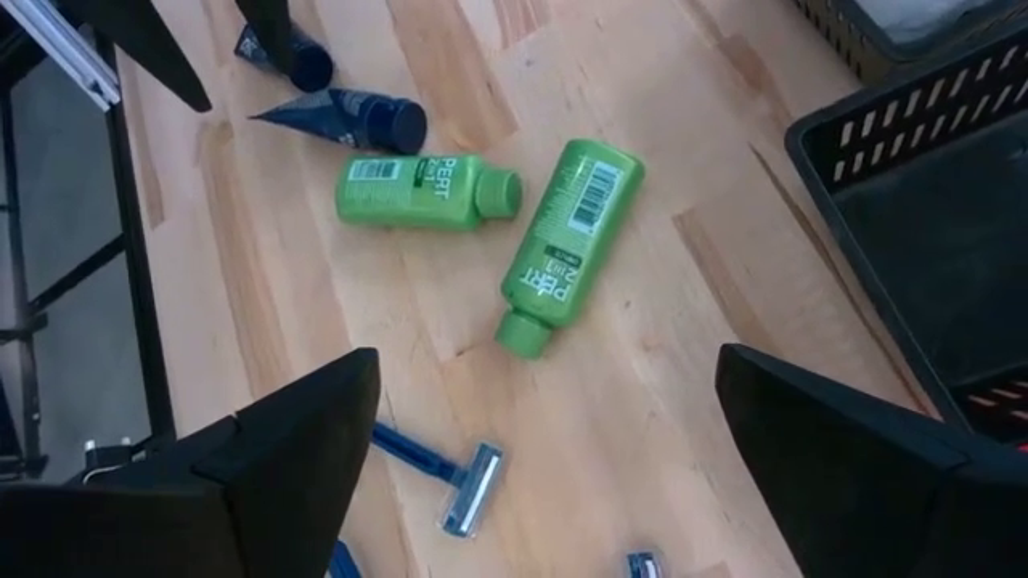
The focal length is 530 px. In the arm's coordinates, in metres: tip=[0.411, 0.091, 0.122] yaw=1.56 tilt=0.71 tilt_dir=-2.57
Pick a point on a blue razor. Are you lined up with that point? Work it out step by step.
Blue razor: pixel (473, 479)
Spot straight below the gripper: (666, 389)
Error right in the picture ≈ -0.083 m
Error up in the picture ≈ -0.039 m
Picture right, in the arm's axes = (cos(yaw), sin(yaw)) = (cos(1.56), sin(1.56)) = (0.011, 1.000)
Picture up, in the arm's axes = (-sin(yaw), cos(yaw)) = (-1.000, 0.011)
Move = error right × picture right + error up × picture up = -0.083 × (0.011, 1.000) + (-0.039) × (-1.000, 0.011) = (0.038, -0.083) m
Goal = tip + move = (0.411, 0.091) + (0.038, -0.083) = (0.449, 0.008) m
Length of the move = √(0.038² + (-0.083)²) = 0.091 m
Lined up (within 0.02 m)? 0.091 ≥ 0.02, so no
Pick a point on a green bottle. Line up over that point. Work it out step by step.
Green bottle: pixel (598, 175)
Spot straight below the gripper: (666, 389)
Error right in the picture ≈ -0.018 m
Error up in the picture ≈ 0.089 m
Picture right, in the arm's axes = (cos(yaw), sin(yaw)) = (cos(1.56), sin(1.56)) = (0.011, 1.000)
Picture up, in the arm's axes = (-sin(yaw), cos(yaw)) = (-1.000, 0.011)
Move = error right × picture right + error up × picture up = -0.018 × (0.011, 1.000) + 0.089 × (-1.000, 0.011) = (-0.089, -0.017) m
Goal = tip + move = (0.411, 0.091) + (-0.089, -0.017) = (0.322, 0.074) m
Length of the move = √((-0.089)² + (-0.017)²) = 0.091 m
Lined up before the move (within 0.02 m)? 0.091 ≥ 0.02, so no
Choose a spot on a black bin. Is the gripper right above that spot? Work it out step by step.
Black bin: pixel (908, 154)
Spot straight below the gripper: (666, 389)
Error right in the picture ≈ 0.096 m
Error up in the picture ≈ 0.086 m
Picture right, in the arm's axes = (cos(yaw), sin(yaw)) = (cos(1.56), sin(1.56)) = (0.011, 1.000)
Picture up, in the arm's axes = (-sin(yaw), cos(yaw)) = (-1.000, 0.011)
Move = error right × picture right + error up × picture up = 0.096 × (0.011, 1.000) + 0.086 × (-1.000, 0.011) = (-0.085, 0.097) m
Goal = tip + move = (0.411, 0.091) + (-0.085, 0.097) = (0.326, 0.188) m
Length of the move = √((-0.085)² + 0.097²) = 0.129 m
Lined up (within 0.02 m)? 0.129 ≥ 0.02, so no
